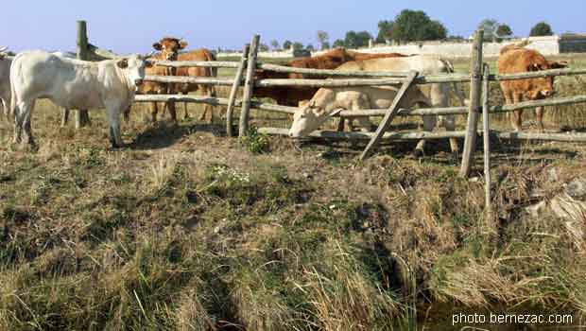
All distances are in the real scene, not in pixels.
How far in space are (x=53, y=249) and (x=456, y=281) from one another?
15.1ft

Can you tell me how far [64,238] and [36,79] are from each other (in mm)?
3303

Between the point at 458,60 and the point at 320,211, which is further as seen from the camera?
the point at 458,60

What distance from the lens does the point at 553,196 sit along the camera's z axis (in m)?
8.58

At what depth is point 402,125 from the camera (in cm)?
1222

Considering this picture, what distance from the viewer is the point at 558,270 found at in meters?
7.54

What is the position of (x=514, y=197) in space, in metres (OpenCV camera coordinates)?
(2.96, 0.42, 8.59)

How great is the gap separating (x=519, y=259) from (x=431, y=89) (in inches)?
127

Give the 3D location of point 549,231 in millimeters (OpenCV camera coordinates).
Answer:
(3276, 839, 8195)

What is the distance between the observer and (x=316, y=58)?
490 inches

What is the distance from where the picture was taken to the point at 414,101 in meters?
10.1

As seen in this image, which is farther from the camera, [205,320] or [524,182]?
[524,182]

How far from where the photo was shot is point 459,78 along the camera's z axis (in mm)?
8898

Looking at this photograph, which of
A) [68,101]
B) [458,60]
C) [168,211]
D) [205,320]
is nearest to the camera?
[205,320]

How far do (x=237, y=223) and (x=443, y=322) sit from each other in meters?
2.64

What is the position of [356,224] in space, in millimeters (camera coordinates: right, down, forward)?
(802, 743, 8070)

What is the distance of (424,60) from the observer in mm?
10305

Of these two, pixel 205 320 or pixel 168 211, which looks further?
pixel 168 211

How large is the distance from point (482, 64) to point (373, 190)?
7.48 feet

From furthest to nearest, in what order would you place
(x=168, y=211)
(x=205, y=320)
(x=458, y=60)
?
(x=458, y=60) > (x=168, y=211) > (x=205, y=320)

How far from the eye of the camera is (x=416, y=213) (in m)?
8.30

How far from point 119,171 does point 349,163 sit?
126 inches

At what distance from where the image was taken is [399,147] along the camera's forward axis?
33.3ft
